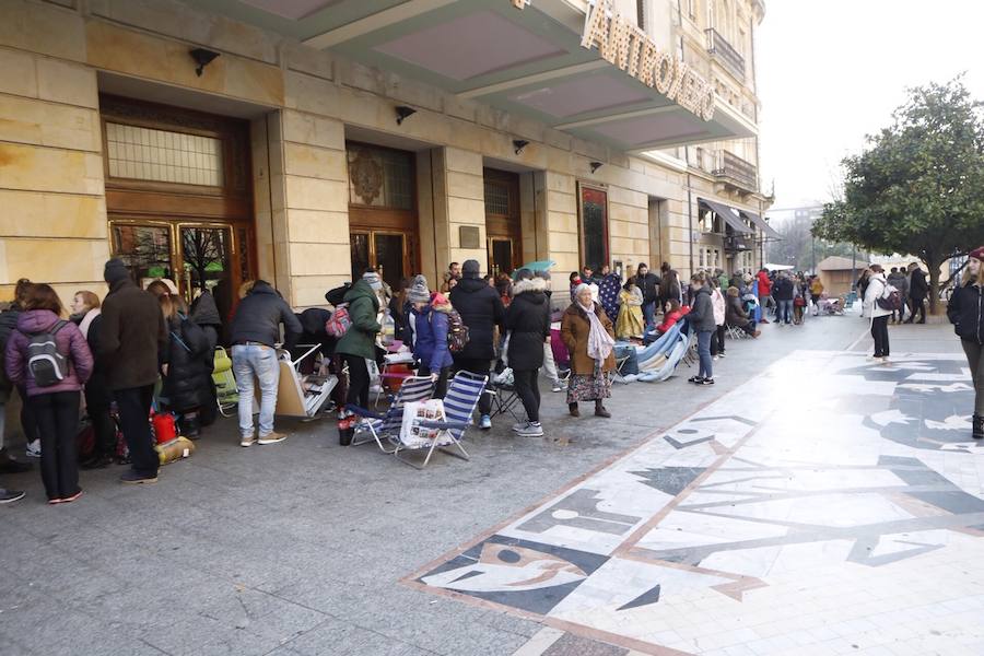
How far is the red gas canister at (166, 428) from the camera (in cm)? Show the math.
Endpoints: (161, 411), (168, 442)
True size ≈ 30.4 cm
Apparent size = √((168 - 161)² + (442 - 411)²) = 32 px
Focal length ≈ 670 px
Distance from the camera = focal length × true size / apparent size = 670 × 30.4 / 32 = 636.5 cm
